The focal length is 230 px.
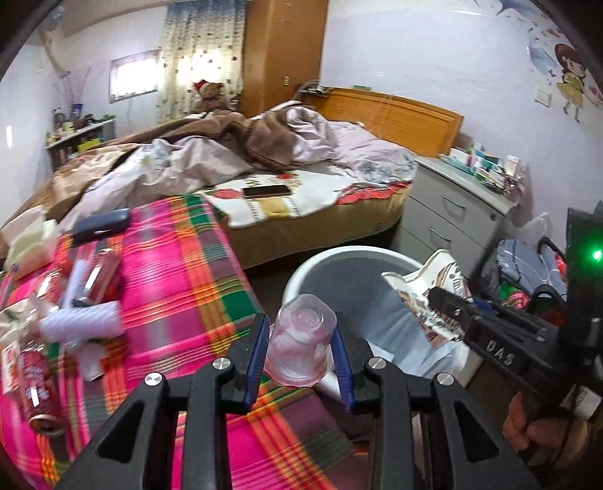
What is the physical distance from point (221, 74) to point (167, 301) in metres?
2.628

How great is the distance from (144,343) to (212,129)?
81.4cm

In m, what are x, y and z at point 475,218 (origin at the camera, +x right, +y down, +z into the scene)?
(0.584, -0.141, 0.591)

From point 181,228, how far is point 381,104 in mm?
1391

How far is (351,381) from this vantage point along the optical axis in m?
0.072

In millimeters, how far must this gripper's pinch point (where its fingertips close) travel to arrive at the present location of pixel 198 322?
145

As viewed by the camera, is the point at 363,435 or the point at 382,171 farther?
the point at 382,171

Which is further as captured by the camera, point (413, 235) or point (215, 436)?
point (413, 235)

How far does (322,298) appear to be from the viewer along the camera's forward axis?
0.341 m

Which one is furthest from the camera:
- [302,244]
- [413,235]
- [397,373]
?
[413,235]

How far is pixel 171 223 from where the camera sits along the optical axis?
355 mm

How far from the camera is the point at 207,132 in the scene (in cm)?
72.3

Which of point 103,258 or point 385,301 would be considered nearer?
point 103,258

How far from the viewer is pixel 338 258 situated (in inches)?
12.98

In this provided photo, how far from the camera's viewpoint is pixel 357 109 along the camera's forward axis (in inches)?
51.04

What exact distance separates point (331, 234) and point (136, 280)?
62.4cm

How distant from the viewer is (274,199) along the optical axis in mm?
694

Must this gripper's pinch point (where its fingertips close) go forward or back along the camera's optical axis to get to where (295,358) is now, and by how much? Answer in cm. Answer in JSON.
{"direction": "back", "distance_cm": 2.7}

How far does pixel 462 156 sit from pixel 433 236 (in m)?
0.428

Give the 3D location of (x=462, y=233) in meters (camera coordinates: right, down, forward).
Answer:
(0.566, -0.095, 0.651)

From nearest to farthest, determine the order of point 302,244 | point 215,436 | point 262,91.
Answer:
1. point 215,436
2. point 302,244
3. point 262,91

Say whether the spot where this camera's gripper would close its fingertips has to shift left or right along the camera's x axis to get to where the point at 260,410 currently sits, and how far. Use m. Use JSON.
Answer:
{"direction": "left", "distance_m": 0.032}

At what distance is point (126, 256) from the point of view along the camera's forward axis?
282 millimetres

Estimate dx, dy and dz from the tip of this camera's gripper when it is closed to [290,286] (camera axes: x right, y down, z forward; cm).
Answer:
(-0.9, -0.5, 14.0)

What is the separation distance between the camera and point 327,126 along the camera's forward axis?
100.9cm

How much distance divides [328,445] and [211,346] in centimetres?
14.2

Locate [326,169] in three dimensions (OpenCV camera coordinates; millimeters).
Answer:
(126, -410, 984)
